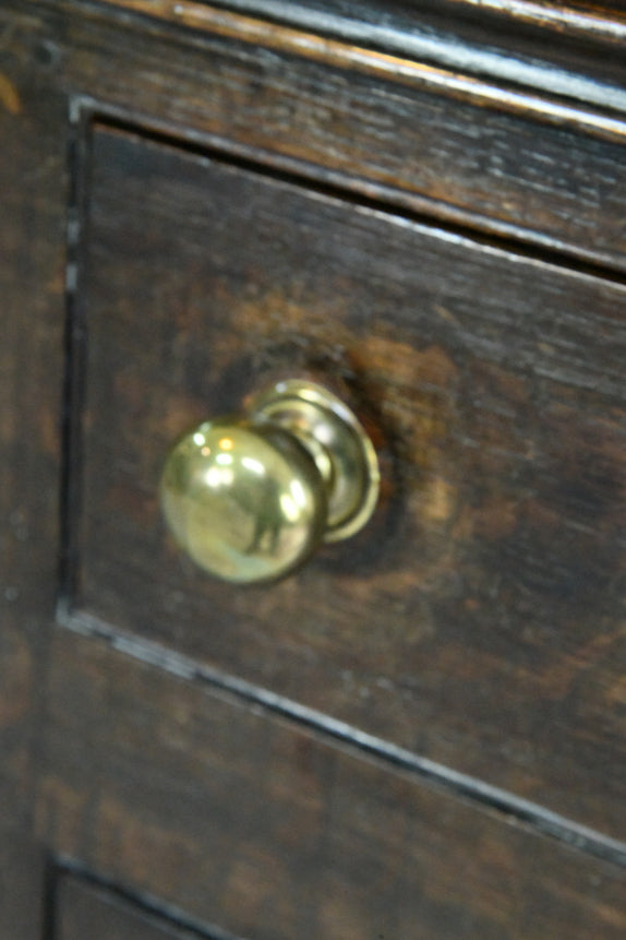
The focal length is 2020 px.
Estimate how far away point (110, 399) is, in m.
0.39
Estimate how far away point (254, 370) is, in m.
0.37
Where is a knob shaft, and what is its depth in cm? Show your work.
Pixel: (269, 483)
Edges: (173, 535), (363, 432)
Apparent size = √((363 - 173)² + (535 - 432)²) = 216 px
Real size ≈ 3.7 cm
Depth = focal length · real size / apparent size = 2020 · 3.7 / 216 = 34.6 cm
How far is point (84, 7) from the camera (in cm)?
35.7
